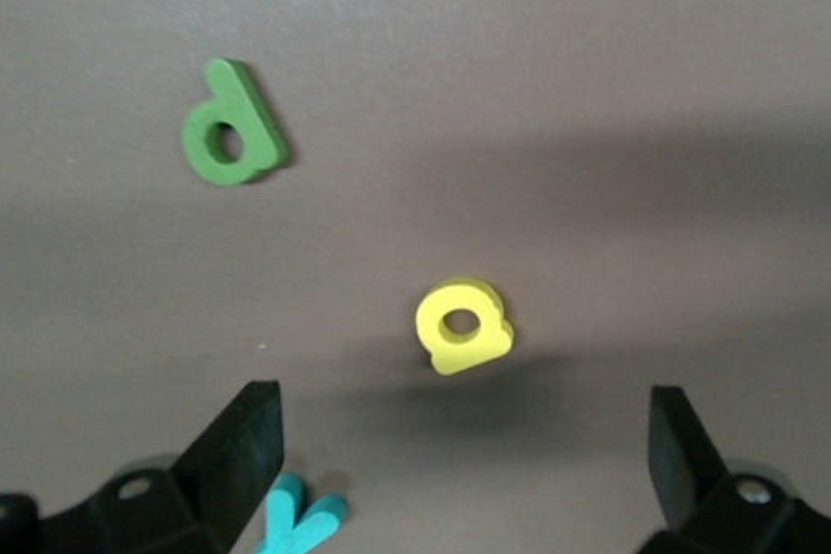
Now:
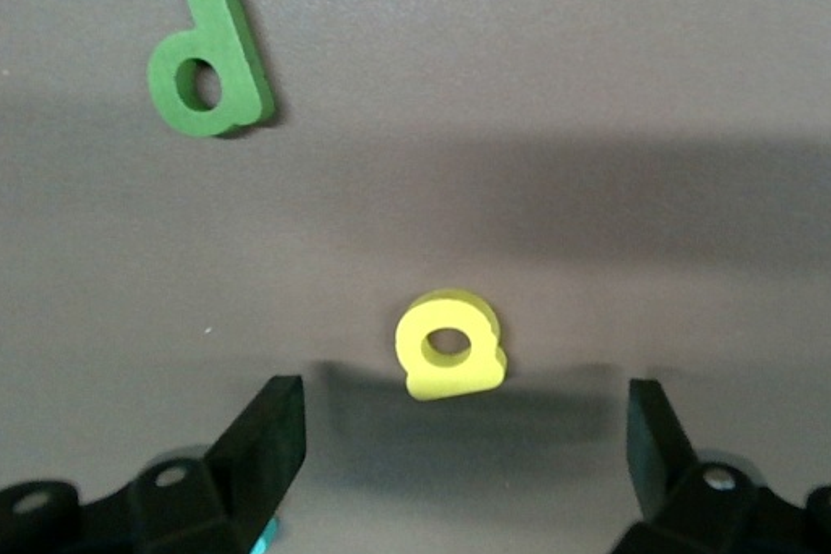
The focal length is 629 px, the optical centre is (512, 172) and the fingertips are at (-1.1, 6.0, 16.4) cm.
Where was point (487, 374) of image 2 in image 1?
[497, 345]
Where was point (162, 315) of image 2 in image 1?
[221, 338]
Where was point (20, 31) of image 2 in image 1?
[76, 125]
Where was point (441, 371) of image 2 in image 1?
[457, 347]
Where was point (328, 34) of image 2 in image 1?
[320, 85]
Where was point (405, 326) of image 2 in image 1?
[423, 311]
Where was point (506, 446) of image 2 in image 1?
[522, 404]
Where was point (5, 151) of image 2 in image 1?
[79, 225]
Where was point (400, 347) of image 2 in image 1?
[421, 330]
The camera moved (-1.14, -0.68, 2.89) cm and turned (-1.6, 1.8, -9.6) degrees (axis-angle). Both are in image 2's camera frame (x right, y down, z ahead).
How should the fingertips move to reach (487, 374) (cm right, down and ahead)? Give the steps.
Match in image 1: (497, 345)
Lens distortion: small
With the camera's turn undone = (497, 345) rotated by (1.6, -1.8, 9.6) degrees = (450, 320)
Parallax in y = 320 − 374 = -54 px
Pixels from centre = 320 − 172 = 148 px
Depth = (focal length × move down − pixels from centre × move ahead) / parallax = (629 × (-0.68) − 148 × 2.89) / (-54) = (-427.72 − 427.72) / (-54) = -855.44 / (-54) = 15.8 cm
Right of the camera = (x − centre x) × depth / focal length = (487 − 512) × 15.8 / 629 = -0.6 cm
Down from the camera = (y − centre y) × depth / focal length = (374 − 172) × 15.8 / 629 = 5.1 cm
Offset = (right, down, depth) − fingertips = (-0.6, 5.1, 15.8) − (-1.1, 6.0, 16.4) = (0.5, -0.9, -0.6) cm
Would the fingertips close on that exact spot? yes
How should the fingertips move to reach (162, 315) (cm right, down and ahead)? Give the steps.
Match in image 1: (221, 338)
Lens distortion: small
With the camera's turn undone = (221, 338) rotated by (1.6, -1.8, 9.6) degrees = (176, 269)
Parallax in y = 269 − 315 = -46 px
Pixels from centre = 269 − 172 = 97 px
Depth = (focal length × move down − pixels from centre × move ahead) / parallax = (629 × (-0.68) − 97 × 2.89) / (-46) = (-427.72 − 280.33) / (-46) = -708.05 / (-46) = 15.4 cm
Right of the camera = (x − centre x) × depth / focal length = (162 − 512) × 15.4 / 629 = -8.6 cm
Down from the camera = (y − centre y) × depth / focal length = (315 − 172) × 15.4 / 629 = 3.5 cm
Offset = (right, down, depth) − fingertips = (-8.6, 3.5, 15.4) − (-1.1, 6.0, 16.4) = (-7.5, -2.5, -1.0) cm
Would the fingertips close on that exact spot? no
